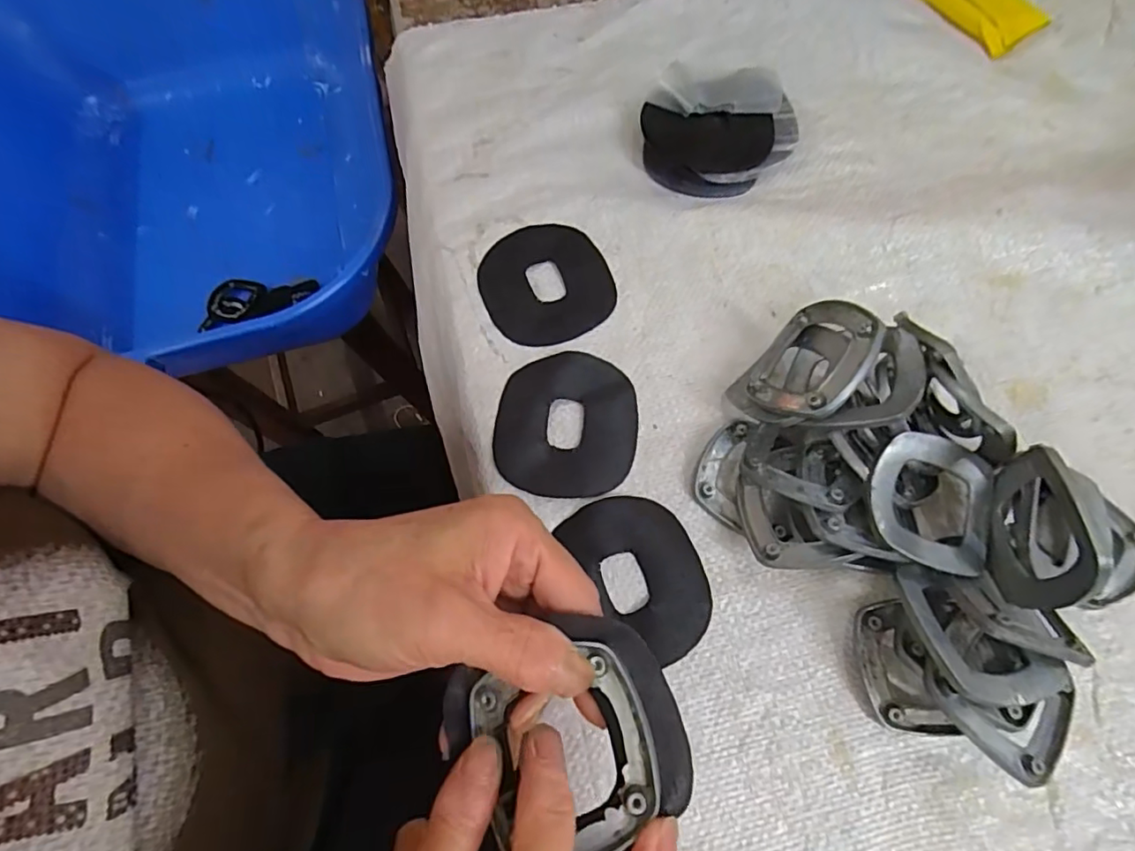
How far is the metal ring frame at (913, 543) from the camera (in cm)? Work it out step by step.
Opposite edges: (929, 434), (929, 568)
Physical span ~ 6.0 cm
Span in the image = 568 - 434 = 134 px
Focal length ~ 560 px
Distance from the camera = focal length * physical span / span in the image = 560 * 6.0 / 134 = 25.1 cm
